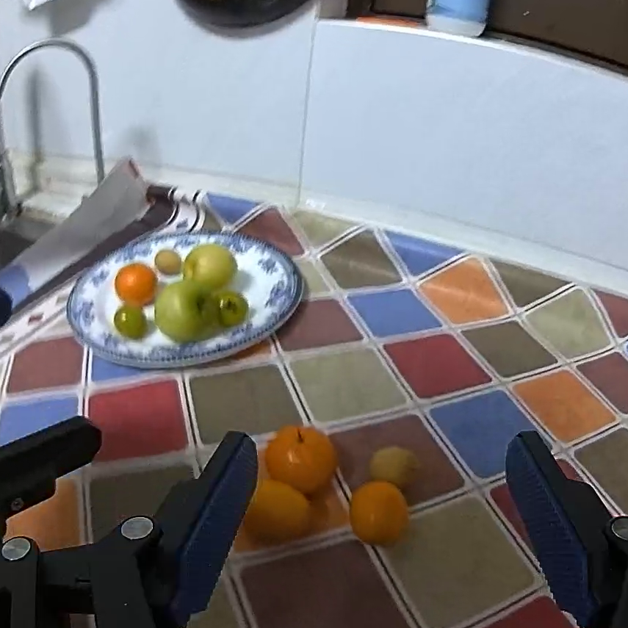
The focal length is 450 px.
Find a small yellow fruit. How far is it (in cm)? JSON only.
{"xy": [395, 464], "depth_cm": 24.7}
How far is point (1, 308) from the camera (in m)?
0.140
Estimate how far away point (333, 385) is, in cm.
32.5
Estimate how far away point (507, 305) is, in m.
0.435
